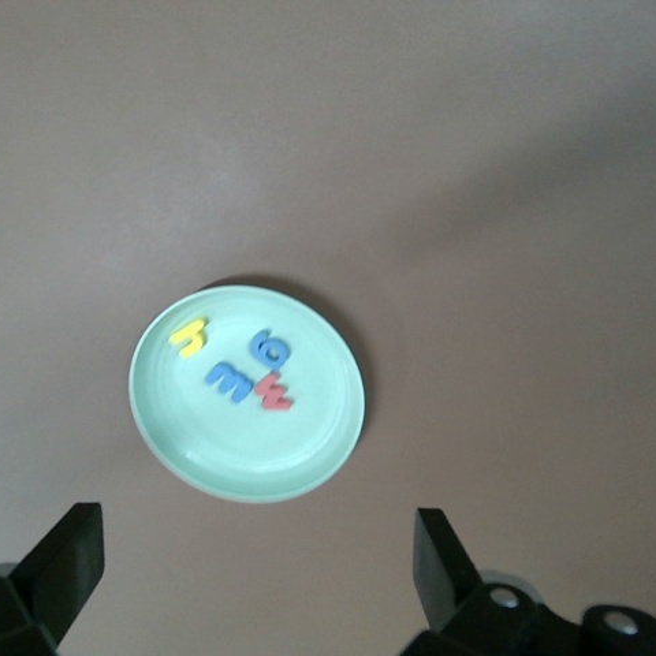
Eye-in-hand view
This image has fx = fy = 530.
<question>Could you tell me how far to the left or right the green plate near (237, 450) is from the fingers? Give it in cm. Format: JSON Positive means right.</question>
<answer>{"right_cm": -4.2}</answer>
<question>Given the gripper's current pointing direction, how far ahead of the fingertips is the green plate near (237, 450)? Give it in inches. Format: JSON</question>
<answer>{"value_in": 12.4}</answer>
